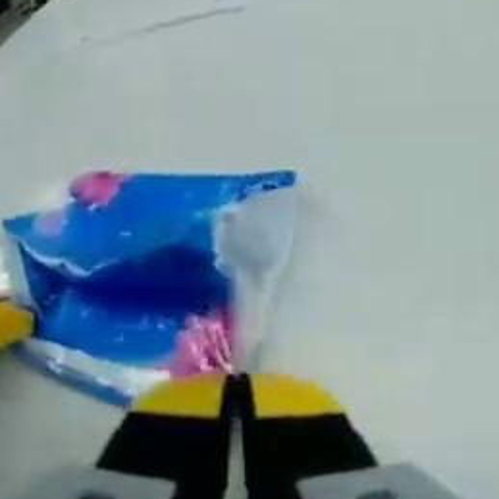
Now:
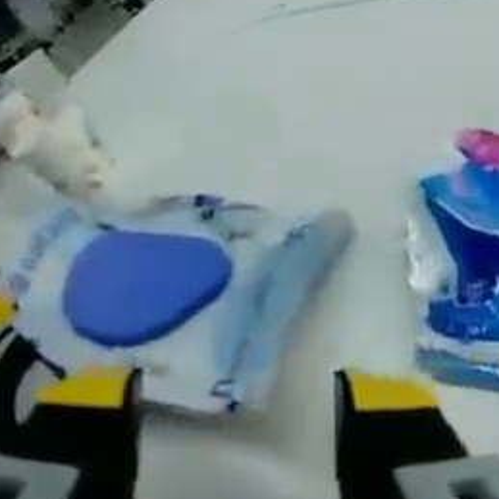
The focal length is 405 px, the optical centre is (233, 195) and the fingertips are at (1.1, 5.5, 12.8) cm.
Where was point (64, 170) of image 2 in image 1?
out of view
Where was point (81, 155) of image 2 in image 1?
out of view
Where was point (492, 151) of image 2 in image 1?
[98, 190]
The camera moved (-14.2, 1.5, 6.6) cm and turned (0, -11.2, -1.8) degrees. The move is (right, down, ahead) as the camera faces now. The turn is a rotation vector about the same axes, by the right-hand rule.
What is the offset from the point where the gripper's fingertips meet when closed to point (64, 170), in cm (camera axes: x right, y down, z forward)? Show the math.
In image 1: out of view, so can't triangulate
Estimated depth ~ 28.8 cm
Right of the camera ~ -12.8 cm
Down from the camera ~ -1.9 cm
From the fingertips = (right, down, depth) - fingertips = (-12.8, -1.9, 28.8) - (1.1, 5.5, 12.8) = (-13.9, -7.4, 16.0) cm
Would the fingertips close on that exact spot? no
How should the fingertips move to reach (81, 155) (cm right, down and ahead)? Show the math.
In image 1: out of view, so can't triangulate
Estimated depth ~ 29.6 cm
Right of the camera ~ -11.7 cm
Down from the camera ~ -3.1 cm
From the fingertips = (right, down, depth) - fingertips = (-11.7, -3.1, 29.6) - (1.1, 5.5, 12.8) = (-12.8, -8.6, 16.8) cm
Would the fingertips close on that exact spot? no
